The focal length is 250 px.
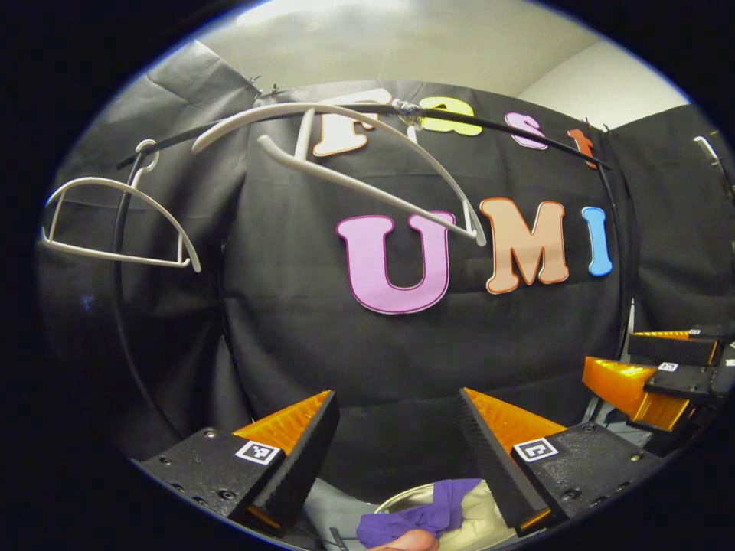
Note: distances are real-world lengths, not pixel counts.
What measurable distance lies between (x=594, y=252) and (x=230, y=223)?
3.529 feet

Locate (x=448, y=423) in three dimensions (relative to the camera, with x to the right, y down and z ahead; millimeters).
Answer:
(215, 481, 547)

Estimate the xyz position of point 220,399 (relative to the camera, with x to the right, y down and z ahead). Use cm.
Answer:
(-37.8, 33.8, 44.9)

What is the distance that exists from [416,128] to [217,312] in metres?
0.600

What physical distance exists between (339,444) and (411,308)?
0.510m

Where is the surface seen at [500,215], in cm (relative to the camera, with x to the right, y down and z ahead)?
(33.2, -17.6, 53.6)

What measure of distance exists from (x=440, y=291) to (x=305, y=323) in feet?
1.077

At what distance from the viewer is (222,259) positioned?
0.546 metres

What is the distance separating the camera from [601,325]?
47.3 centimetres

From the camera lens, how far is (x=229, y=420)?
433 millimetres

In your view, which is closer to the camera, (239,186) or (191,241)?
(191,241)

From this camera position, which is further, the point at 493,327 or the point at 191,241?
the point at 493,327

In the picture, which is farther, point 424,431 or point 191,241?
point 424,431

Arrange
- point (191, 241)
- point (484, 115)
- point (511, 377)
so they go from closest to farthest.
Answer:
point (191, 241)
point (511, 377)
point (484, 115)

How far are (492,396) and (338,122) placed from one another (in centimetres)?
104.2

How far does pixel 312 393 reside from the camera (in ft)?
1.778

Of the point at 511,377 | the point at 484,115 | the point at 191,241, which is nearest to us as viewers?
the point at 191,241

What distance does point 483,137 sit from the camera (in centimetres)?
61.0

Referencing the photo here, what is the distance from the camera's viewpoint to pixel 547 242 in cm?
53.6

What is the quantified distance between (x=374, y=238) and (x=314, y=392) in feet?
1.522

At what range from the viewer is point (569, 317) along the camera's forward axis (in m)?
0.518

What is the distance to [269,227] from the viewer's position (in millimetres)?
578

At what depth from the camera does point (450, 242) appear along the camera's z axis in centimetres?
56.0
